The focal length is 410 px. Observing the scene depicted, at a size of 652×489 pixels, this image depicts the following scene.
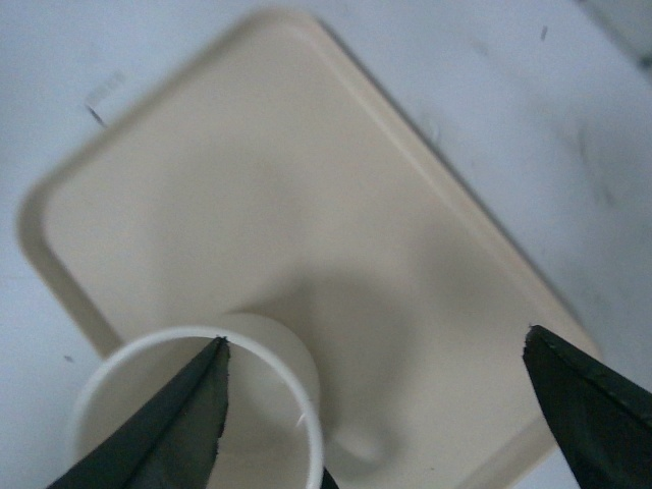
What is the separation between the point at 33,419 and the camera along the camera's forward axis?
242 mm

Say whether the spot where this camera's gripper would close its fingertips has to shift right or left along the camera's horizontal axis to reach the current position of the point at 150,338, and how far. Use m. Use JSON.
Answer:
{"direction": "left", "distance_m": 0.079}

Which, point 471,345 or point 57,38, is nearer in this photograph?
point 471,345

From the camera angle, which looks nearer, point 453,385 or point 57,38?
point 453,385

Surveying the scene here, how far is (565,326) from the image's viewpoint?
229 mm

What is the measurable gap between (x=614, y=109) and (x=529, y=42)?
6.5cm

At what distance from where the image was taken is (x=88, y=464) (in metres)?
0.066

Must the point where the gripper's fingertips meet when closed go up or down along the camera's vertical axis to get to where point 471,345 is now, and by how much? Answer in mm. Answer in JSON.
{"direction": "down", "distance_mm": 34}

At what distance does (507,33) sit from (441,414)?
0.762 feet

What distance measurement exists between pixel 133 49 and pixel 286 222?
150 millimetres

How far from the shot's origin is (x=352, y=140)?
247 millimetres

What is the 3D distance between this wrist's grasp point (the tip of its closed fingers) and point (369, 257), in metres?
0.143

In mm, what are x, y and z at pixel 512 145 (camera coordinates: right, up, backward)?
(112, 63, -242)

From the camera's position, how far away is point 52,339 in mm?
245

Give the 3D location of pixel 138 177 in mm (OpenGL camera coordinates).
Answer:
(-116, 44, -249)

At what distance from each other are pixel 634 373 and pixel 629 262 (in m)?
0.064

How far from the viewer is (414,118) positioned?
0.246m

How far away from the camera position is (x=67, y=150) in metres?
0.252

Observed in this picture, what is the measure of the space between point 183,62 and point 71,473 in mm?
248

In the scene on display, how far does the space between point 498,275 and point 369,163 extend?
0.101 m

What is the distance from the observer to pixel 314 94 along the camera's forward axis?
250 millimetres

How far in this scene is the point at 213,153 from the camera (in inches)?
9.79

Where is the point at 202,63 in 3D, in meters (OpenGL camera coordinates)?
(-0.077, 0.115, -0.250)

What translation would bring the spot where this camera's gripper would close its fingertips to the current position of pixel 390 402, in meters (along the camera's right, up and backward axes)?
(0.029, -0.066, -0.133)
